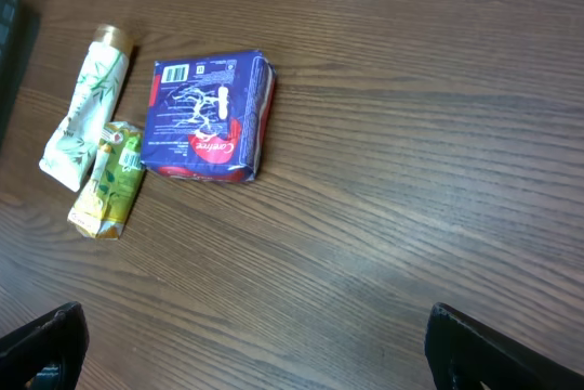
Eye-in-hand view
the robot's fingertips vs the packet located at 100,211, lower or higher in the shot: lower
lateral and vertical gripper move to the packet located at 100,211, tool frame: 18 cm to the left, 11 cm down
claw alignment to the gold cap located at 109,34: 18 cm to the left, 7 cm up
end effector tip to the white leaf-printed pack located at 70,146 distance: 41 cm
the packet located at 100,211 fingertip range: 35 cm
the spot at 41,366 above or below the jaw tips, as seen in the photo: below
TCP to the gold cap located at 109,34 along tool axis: 40 cm
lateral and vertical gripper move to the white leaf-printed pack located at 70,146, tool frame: 23 cm to the left, 5 cm down
